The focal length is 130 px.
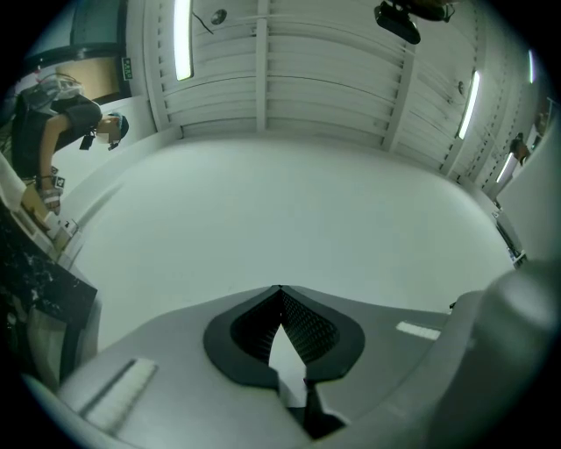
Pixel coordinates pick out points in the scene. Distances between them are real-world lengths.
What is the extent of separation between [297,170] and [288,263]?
582mm

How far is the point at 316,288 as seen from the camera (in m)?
0.31

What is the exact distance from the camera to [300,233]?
1.402ft

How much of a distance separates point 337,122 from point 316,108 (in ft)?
1.19

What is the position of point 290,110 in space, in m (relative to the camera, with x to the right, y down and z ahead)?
(0.129, -1.485, 1.445)

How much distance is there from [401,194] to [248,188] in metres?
0.93

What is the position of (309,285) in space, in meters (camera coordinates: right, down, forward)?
(0.073, 0.159, 0.313)

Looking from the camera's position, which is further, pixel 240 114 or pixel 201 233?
pixel 240 114

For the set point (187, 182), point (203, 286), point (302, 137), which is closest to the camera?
point (203, 286)

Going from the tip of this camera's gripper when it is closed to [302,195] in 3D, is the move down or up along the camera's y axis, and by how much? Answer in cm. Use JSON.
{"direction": "up", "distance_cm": 17.1}

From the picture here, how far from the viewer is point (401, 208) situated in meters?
0.56

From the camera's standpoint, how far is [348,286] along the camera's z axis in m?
0.31

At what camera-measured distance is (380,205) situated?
55.9 cm

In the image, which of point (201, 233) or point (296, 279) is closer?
point (296, 279)

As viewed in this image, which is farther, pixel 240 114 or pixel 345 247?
pixel 240 114

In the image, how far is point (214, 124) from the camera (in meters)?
1.47

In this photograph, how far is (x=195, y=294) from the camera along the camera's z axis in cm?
27.2

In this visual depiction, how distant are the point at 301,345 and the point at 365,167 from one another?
1.19m

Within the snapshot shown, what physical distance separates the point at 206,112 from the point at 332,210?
2075 millimetres

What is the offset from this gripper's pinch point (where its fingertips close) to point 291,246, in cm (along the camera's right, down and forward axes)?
(2.4, 1.9, 28.1)

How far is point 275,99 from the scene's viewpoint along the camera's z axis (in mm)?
1345

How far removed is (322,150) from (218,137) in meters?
1.25

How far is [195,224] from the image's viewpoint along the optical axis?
1.402ft

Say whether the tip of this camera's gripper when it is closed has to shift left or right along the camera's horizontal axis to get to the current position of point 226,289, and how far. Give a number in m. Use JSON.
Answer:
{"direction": "left", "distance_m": 0.141}

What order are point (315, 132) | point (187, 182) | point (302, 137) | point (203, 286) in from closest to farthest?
point (203, 286)
point (187, 182)
point (302, 137)
point (315, 132)

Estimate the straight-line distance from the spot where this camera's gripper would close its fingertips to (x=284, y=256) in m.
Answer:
0.26

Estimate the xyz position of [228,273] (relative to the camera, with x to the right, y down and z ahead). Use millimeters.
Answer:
(-138, 133, 322)
